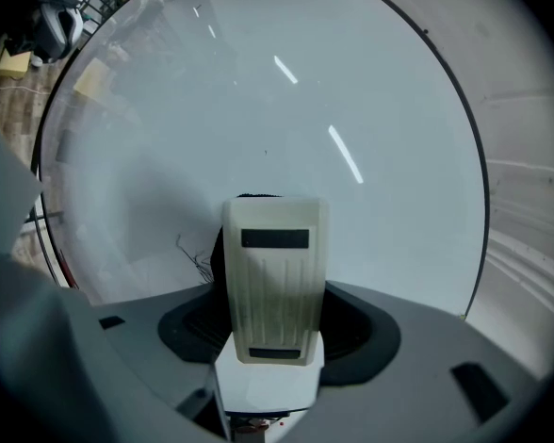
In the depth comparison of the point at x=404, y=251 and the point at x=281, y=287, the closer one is the point at x=281, y=287.
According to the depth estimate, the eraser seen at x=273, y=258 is 7 centimeters from the camera.
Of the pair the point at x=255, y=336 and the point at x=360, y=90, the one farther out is the point at x=360, y=90.
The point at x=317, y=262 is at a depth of 7 centimeters.
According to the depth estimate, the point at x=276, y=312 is 8 centimeters from the camera.
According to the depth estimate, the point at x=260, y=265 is 8 centimeters from the camera.
